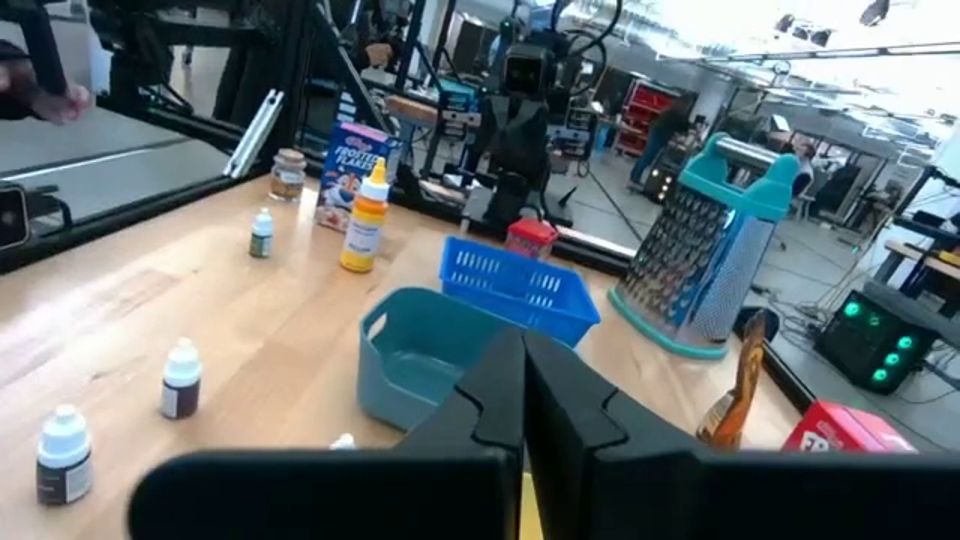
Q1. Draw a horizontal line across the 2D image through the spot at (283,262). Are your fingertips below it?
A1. Yes.

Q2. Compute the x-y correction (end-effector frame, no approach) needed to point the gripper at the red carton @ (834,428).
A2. Slide 0.184 m to the right and 0.119 m down.

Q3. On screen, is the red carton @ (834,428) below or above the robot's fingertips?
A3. The red carton @ (834,428) appears below the robot's fingertips in the image.

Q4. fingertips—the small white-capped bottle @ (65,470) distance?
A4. About 0.229 m from the small white-capped bottle @ (65,470).

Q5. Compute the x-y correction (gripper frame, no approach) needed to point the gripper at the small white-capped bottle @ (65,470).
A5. Aligning the claw with the small white-capped bottle @ (65,470) in the gripper's own frame takes 0.192 m to the left and 0.102 m down.

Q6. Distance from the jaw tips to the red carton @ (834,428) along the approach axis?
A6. 0.120 m forward.

